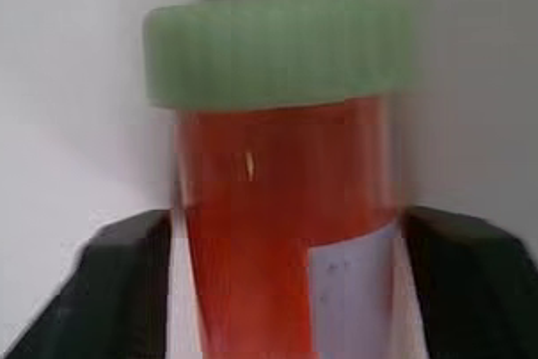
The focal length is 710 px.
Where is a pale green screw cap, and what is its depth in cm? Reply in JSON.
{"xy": [311, 48], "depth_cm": 8.6}
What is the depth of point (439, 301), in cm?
9.4
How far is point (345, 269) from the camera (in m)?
0.097
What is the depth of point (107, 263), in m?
0.085
